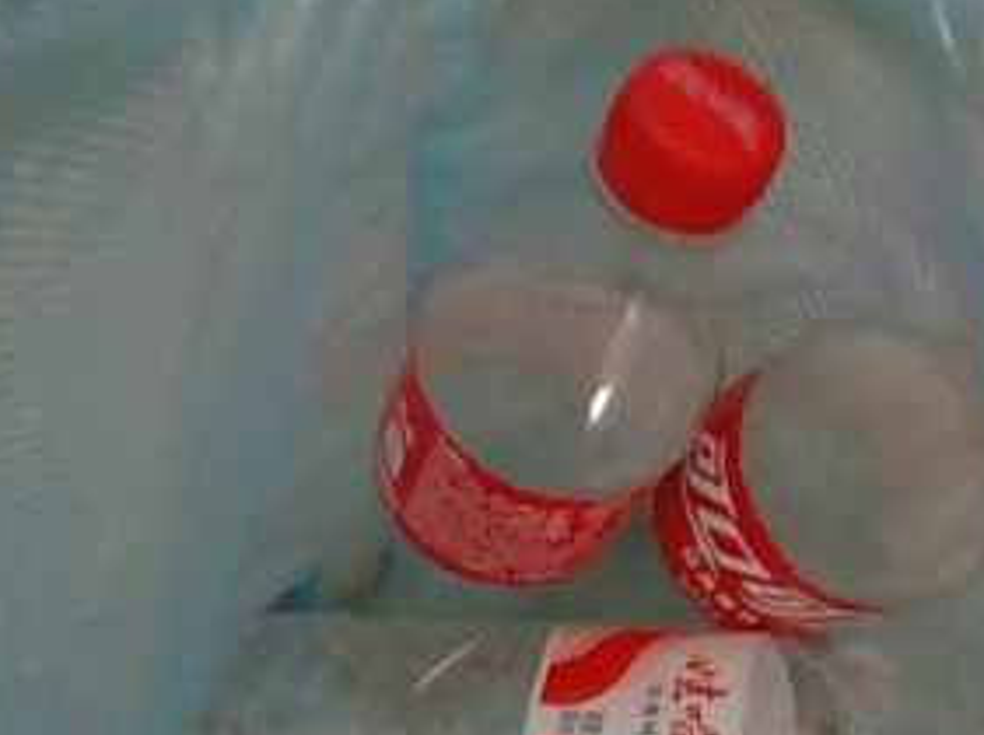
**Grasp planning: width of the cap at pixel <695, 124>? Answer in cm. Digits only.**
2.9

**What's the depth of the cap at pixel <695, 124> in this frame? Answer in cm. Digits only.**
22.9

